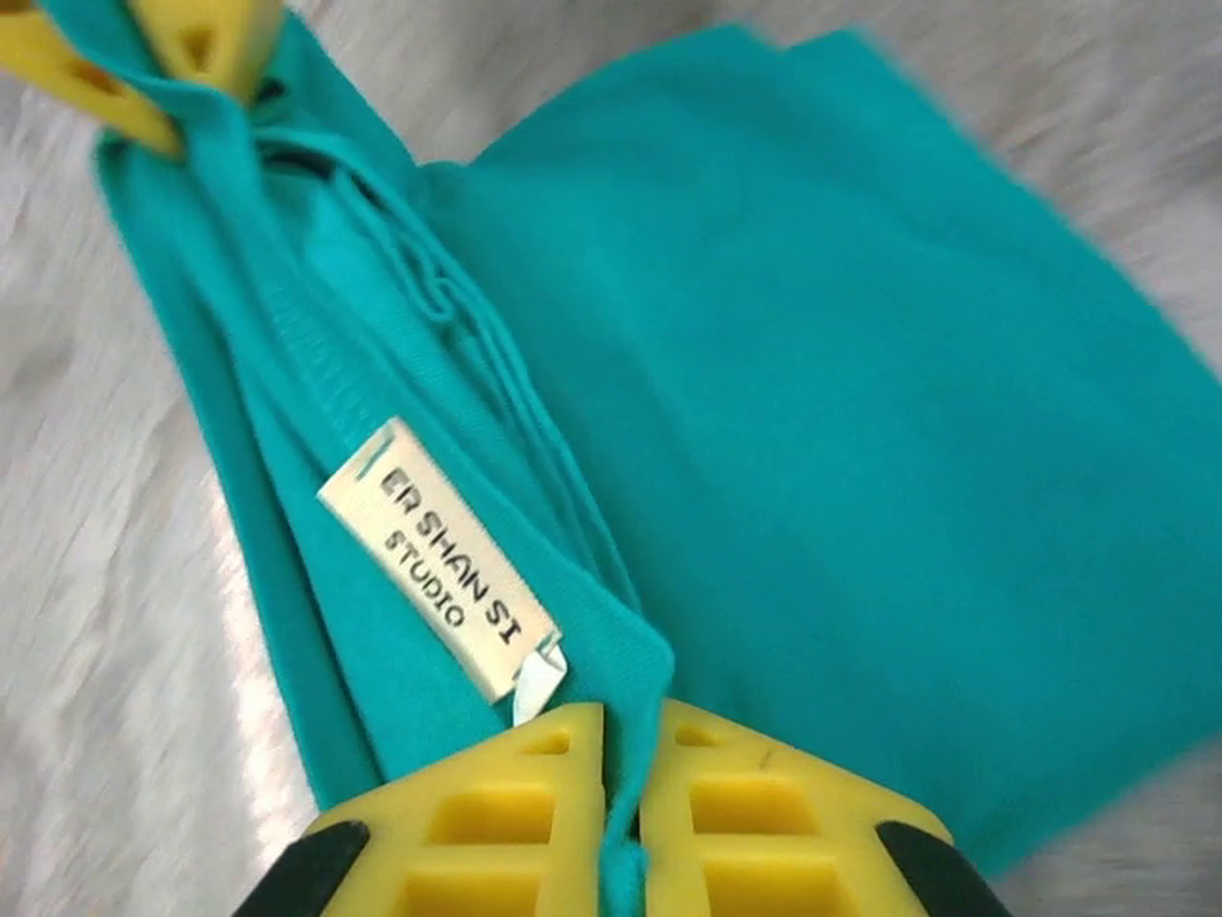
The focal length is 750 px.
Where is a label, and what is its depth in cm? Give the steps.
Location: (392, 497)
Opposite edges: (356, 453), (526, 659)
Size in the image = √((526 − 356)² + (659 − 453)²) = 267 px
Actual size ≈ 3.7 cm
Distance = focal length × actual size / size in the image = 750 × 3.7 / 267 = 10.4 cm
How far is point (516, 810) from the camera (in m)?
0.07
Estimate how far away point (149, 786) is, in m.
0.16
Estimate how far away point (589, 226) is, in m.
0.20
